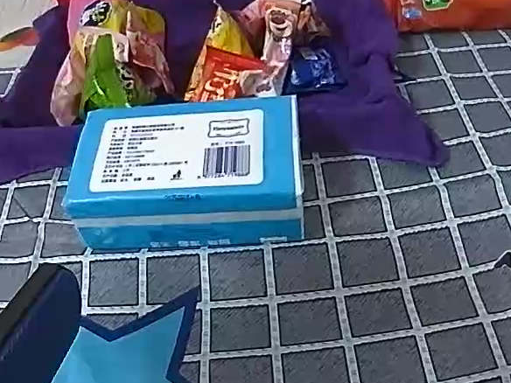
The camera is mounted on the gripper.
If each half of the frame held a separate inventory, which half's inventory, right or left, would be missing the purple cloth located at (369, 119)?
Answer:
left
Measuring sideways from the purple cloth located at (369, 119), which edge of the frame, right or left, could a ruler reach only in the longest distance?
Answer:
left
